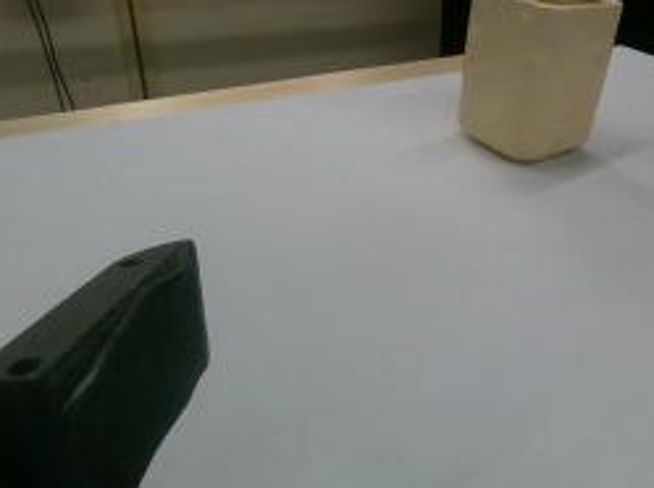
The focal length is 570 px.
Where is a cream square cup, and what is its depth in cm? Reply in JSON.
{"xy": [539, 40], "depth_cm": 35.4}
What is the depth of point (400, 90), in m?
0.518
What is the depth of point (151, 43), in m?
1.414
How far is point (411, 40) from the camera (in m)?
1.912
